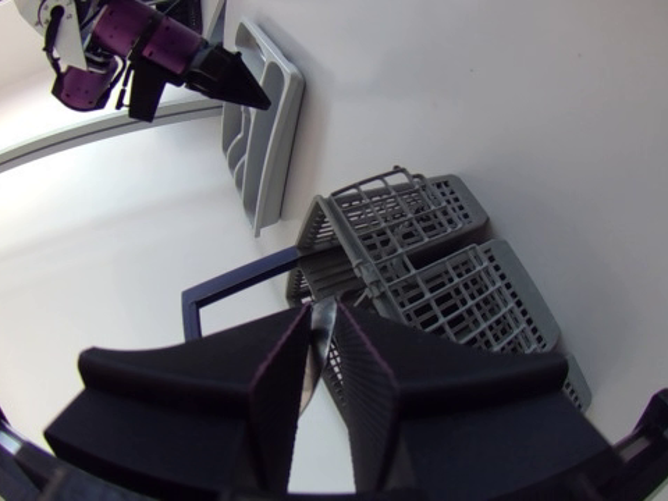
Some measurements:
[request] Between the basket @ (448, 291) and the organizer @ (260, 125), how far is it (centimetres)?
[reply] about 44.5 cm
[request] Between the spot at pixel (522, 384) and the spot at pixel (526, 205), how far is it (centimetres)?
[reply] about 17.7 cm
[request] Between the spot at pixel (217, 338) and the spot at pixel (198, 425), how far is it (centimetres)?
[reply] about 3.0 cm
